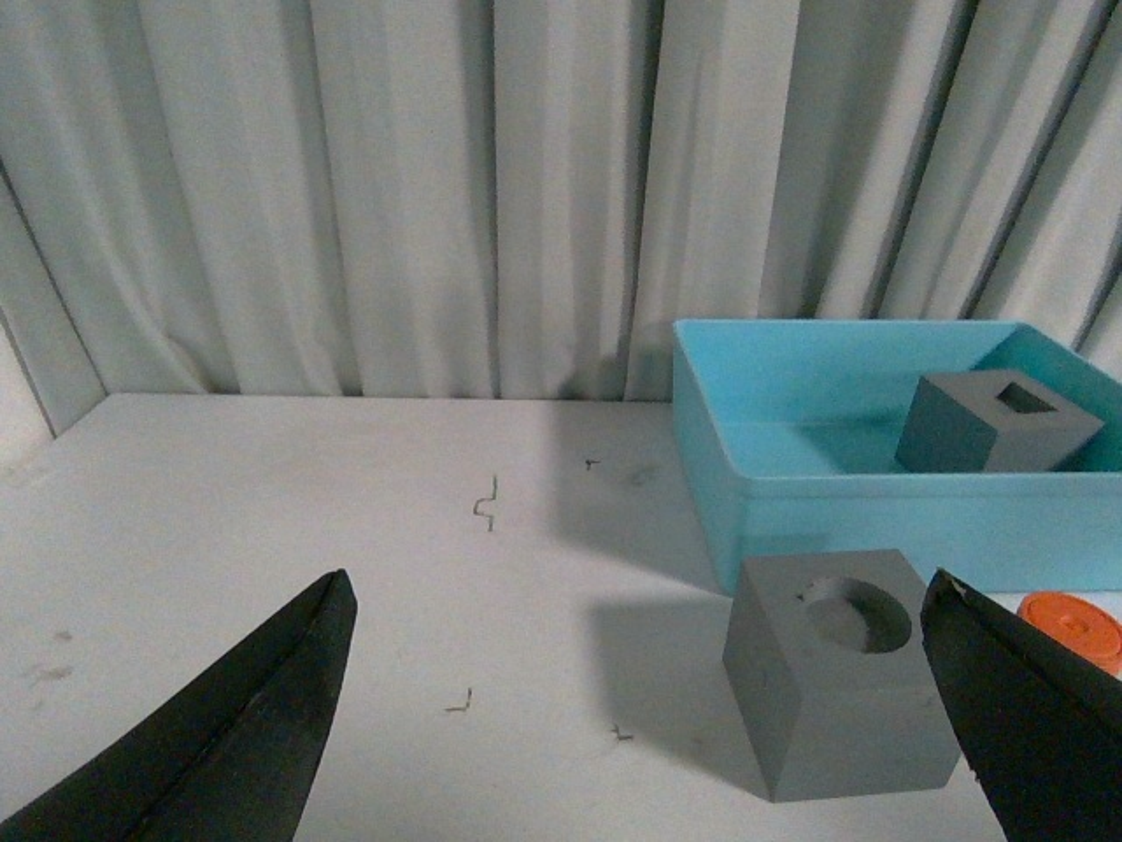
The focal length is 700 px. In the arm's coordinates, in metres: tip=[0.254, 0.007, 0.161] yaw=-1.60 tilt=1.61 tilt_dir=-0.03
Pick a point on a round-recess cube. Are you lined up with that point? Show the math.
Round-recess cube: at (842, 693)
Where the gripper would land if lowered vertically: below the image
Gap right in the image: about 0.119 m
Gap up in the image: about 0.132 m
Image right, in the arm's axes = (cos(yaw), sin(yaw)) = (cos(-1.60), sin(-1.60)) = (-0.029, -1.000)
Image up, in the arm's axes = (-sin(yaw), cos(yaw)) = (1.000, -0.029)
Move = gap right * image right + gap up * image up = 0.119 * (-0.029, -1.000) + 0.132 * (1.000, -0.029) = (0.129, -0.123) m
New position = tip + move = (0.254, 0.007) + (0.129, -0.123) = (0.383, -0.116) m
Length of the move = sqrt(0.129^2 + (-0.123)^2) = 0.178 m
Lined up (within 0.02 m)? 0.178 >= 0.02, so no
